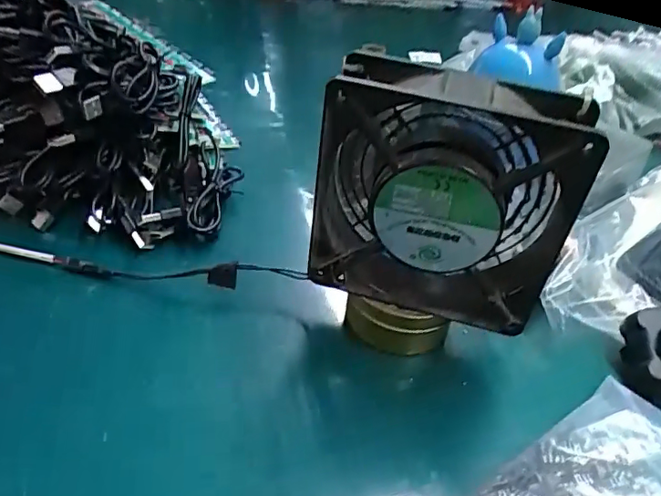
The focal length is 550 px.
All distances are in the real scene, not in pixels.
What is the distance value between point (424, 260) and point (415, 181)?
46mm

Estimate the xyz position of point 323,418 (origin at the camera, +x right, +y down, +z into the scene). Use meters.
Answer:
(-0.005, 0.107, 0.344)

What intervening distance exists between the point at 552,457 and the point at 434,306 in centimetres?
9.3

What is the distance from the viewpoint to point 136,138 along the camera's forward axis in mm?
374

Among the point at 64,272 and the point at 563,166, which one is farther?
the point at 64,272

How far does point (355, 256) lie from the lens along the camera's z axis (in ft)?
0.961

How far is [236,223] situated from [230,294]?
0.092m

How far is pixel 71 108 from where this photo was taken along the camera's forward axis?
354 millimetres

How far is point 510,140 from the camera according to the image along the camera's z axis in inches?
10.76

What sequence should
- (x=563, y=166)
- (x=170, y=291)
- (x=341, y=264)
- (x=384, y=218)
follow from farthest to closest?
(x=170, y=291)
(x=341, y=264)
(x=384, y=218)
(x=563, y=166)

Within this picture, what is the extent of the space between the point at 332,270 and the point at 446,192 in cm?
8.1

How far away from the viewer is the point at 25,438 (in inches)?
11.32

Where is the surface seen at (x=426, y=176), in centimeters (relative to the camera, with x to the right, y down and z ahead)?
(4.3, -3.2, 24.9)

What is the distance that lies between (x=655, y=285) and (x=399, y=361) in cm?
17.3

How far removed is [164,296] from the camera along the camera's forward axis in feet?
1.099

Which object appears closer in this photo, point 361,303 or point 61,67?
point 361,303

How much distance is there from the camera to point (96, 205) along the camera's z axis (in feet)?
1.214

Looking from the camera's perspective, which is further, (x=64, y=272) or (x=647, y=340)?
(x=64, y=272)

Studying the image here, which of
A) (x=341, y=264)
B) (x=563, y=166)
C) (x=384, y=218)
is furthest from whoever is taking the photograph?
(x=341, y=264)

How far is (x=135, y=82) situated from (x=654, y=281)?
1.189 ft

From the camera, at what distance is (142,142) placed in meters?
0.377

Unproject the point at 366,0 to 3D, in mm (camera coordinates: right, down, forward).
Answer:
(58, -406, 901)

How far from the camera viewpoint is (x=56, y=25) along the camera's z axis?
359 millimetres
